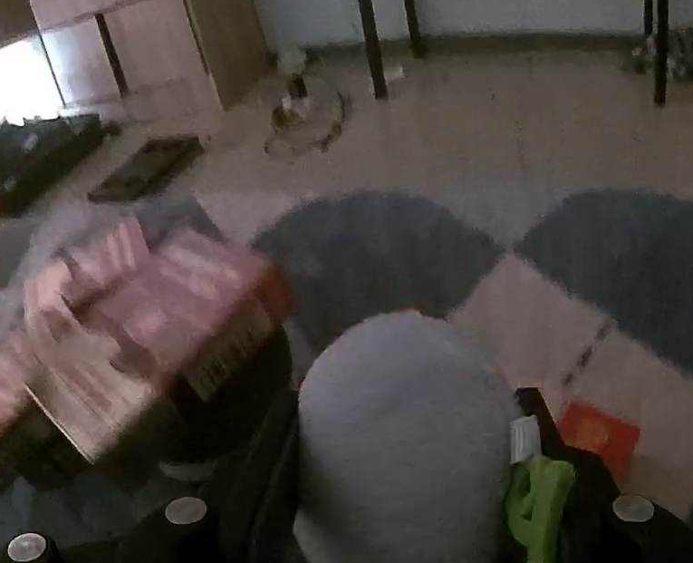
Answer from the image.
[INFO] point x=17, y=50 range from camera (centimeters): 192.7
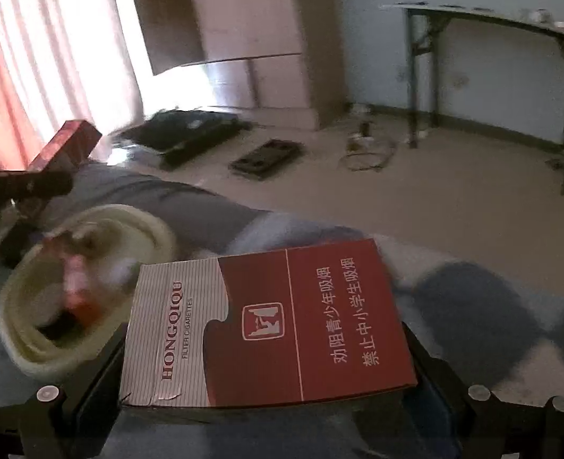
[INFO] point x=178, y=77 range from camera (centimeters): 223.4
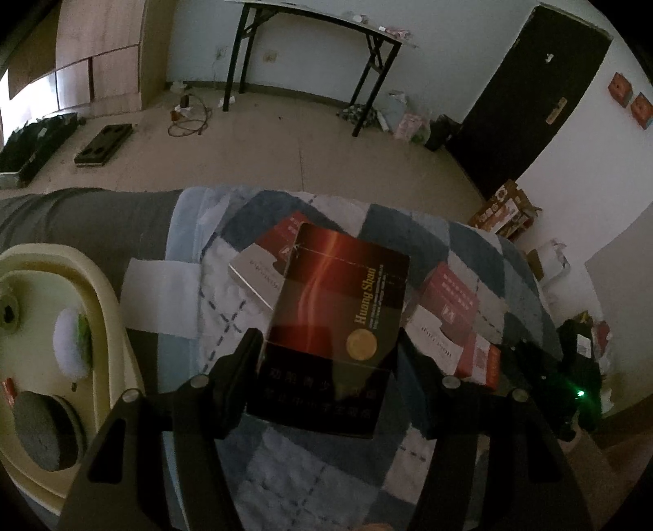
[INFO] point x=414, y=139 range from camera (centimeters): 179.6
